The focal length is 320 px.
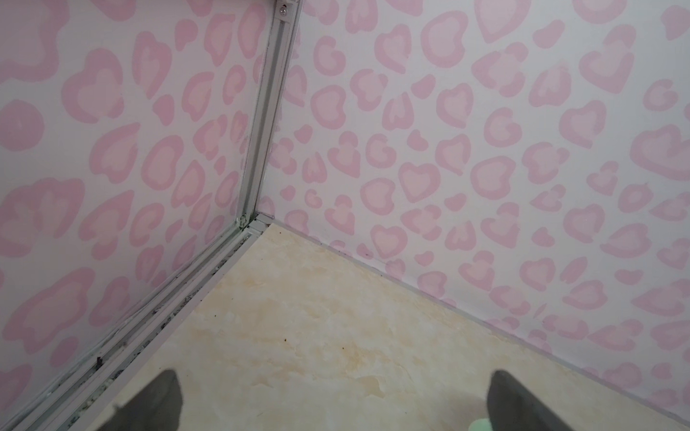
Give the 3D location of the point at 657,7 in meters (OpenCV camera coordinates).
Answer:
(0.396, -0.247, 0.419)

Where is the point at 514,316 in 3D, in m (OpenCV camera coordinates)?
(0.327, 0.182, 0.649)

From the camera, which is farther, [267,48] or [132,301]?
[267,48]

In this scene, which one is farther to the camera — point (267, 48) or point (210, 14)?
point (267, 48)

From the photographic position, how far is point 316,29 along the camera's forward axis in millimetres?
525

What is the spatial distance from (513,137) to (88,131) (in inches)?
21.94

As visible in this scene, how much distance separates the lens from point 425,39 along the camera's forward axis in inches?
19.43

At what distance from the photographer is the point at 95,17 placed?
0.255 m

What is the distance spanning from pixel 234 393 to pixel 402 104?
0.461 meters

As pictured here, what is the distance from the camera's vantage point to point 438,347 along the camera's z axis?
54.9 centimetres

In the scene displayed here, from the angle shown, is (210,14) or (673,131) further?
(673,131)

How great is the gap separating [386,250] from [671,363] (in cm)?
52.9

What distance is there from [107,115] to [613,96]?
63.4 centimetres

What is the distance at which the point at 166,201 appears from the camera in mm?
443

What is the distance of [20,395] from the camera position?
33.2 cm

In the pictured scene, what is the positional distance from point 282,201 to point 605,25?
0.575m

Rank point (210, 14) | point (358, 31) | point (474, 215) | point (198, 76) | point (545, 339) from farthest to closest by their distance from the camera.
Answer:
point (545, 339), point (474, 215), point (358, 31), point (198, 76), point (210, 14)

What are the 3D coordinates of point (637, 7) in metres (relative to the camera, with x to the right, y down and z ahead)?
(0.375, -0.250, 0.423)

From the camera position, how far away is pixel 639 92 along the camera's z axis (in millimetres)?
459

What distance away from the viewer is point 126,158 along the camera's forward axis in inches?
13.57

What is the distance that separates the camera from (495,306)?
0.650 m

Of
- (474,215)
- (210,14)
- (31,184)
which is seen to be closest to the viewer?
(31,184)

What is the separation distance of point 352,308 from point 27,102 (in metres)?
0.465
